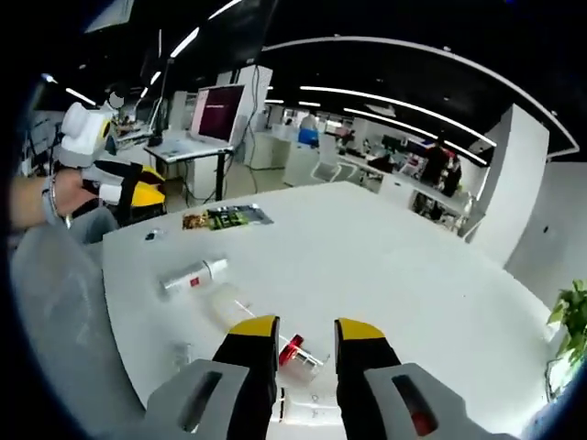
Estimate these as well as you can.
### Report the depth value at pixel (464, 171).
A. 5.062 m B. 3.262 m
B.

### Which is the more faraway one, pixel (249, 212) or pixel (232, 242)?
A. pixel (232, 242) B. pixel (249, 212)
B.

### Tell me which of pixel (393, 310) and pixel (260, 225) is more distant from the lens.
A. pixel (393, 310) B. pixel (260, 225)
B.

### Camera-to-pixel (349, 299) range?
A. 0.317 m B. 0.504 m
A.

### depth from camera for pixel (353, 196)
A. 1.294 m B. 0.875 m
B.

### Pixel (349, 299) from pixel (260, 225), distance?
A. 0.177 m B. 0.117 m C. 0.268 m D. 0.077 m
C.

